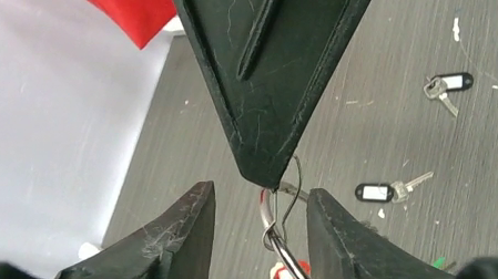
**Question:** For alignment with the silver key at pixel x=436, y=89, what lateral step should the arm take in m? Format: JSON Use signs: + is left.
**Answer:** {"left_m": -0.199}

**Question:** Robot self-check: advance 0.2 m in gripper direction; still short of the silver key at pixel x=436, y=89? Format: JSON
**Answer:** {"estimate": true}

